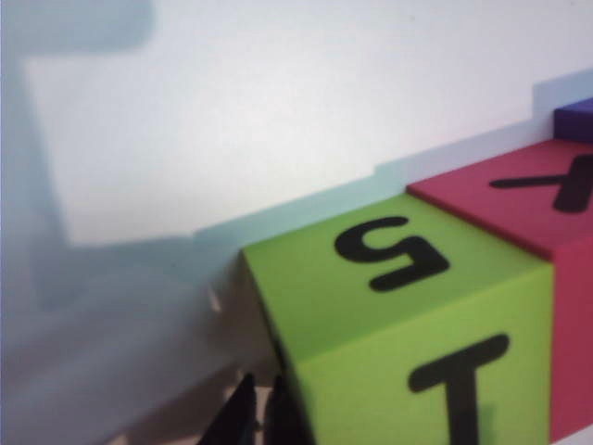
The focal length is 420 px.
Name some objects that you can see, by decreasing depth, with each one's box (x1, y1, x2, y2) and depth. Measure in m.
red cube: [408, 140, 593, 441], 0.095 m
green cube: [244, 195, 553, 445], 0.071 m

